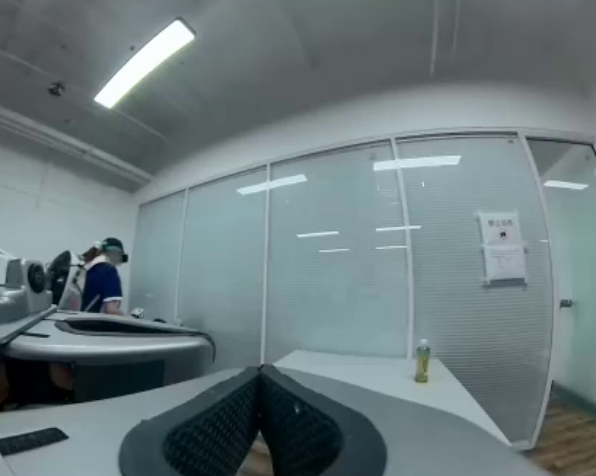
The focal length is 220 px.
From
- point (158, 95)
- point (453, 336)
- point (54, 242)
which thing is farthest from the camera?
point (158, 95)

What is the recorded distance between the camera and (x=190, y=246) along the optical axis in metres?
2.141

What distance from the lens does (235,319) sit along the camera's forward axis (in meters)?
1.760

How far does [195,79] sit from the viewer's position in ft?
7.369

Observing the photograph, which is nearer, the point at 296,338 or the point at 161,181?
the point at 296,338

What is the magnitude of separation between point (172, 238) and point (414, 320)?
2463mm

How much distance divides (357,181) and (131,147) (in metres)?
3.324

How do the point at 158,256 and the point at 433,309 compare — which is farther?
the point at 158,256

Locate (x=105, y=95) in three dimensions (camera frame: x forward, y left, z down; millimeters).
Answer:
(1397, 1684, -1404)

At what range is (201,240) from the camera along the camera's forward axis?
2101 mm

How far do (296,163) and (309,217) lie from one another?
1.761ft

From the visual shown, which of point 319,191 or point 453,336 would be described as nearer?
point 453,336

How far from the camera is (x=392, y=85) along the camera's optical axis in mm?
1821

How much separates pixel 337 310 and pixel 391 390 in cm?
73.0

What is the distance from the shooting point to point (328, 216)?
173.5 centimetres

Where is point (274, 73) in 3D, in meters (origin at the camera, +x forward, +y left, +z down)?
(2.343, 0.206, -1.970)

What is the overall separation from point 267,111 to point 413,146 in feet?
4.886

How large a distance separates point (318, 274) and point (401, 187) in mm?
894

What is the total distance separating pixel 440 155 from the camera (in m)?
1.560

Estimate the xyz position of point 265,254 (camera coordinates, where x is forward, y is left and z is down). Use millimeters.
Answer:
(1819, 265, 133)

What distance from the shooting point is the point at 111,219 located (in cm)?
237.8

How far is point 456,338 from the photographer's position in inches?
48.83

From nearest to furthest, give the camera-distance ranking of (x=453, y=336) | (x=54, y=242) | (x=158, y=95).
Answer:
(x=453, y=336) → (x=54, y=242) → (x=158, y=95)
